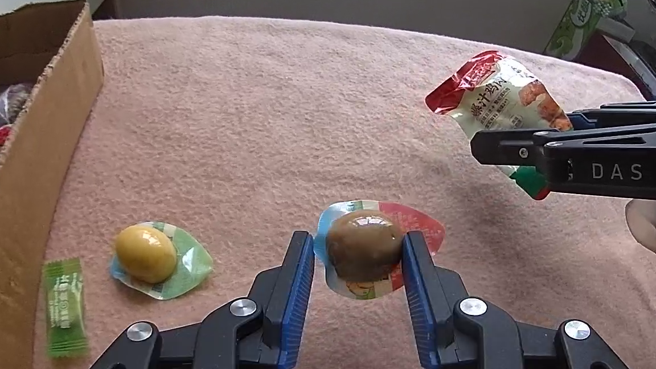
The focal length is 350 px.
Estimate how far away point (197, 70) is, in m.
0.22
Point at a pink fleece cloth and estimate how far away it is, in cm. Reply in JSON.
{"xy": [226, 130], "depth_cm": 19.5}
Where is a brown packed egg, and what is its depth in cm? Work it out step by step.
Location: (363, 241)
Edges: (365, 210), (365, 282)
Apparent size = 282 - 210 = 72 px
Real size ~ 2.4 cm
Distance = focal length * real size / apparent size = 350 * 2.4 / 72 = 11.7 cm
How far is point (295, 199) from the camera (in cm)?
17.8
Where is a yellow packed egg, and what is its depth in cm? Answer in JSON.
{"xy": [144, 251], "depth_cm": 12.4}
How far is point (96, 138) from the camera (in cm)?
16.9
